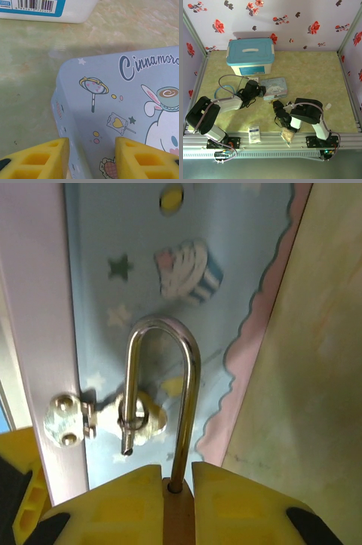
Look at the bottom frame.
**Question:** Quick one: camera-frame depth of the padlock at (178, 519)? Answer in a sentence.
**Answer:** The padlock at (178, 519) lies at roughly 7.8 centimeters from the camera.

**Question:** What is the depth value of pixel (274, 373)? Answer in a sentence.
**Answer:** The camera sees pixel (274, 373) at a depth of 9.3 centimeters.

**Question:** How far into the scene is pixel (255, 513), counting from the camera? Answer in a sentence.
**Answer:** The distance from the camera to pixel (255, 513) is 7.0 centimeters.

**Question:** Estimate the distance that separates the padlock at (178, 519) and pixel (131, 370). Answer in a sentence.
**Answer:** distance from the padlock at (178, 519) to pixel (131, 370) is roughly 4.4 centimeters

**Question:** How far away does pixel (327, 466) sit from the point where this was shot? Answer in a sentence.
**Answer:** Pixel (327, 466) appears at a camera distance of 7.3 centimeters.

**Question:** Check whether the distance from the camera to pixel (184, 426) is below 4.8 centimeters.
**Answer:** no

